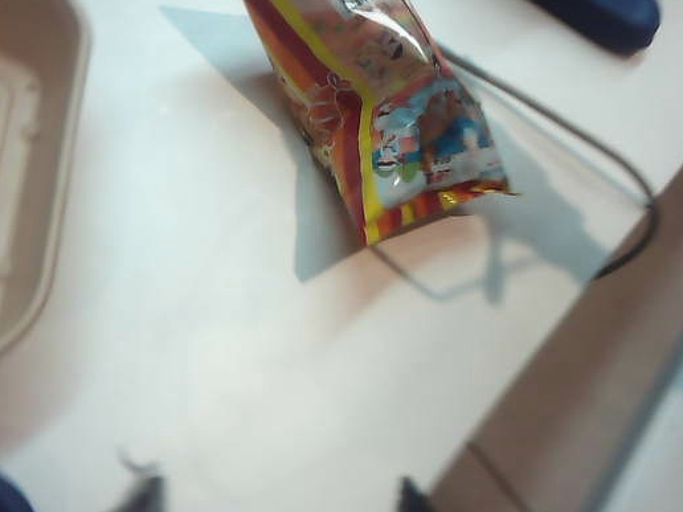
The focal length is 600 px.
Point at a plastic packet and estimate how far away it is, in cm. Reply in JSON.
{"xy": [385, 117], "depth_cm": 30.4}
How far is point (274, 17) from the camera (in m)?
0.31
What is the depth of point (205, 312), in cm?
29.5
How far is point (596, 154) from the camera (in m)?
0.47
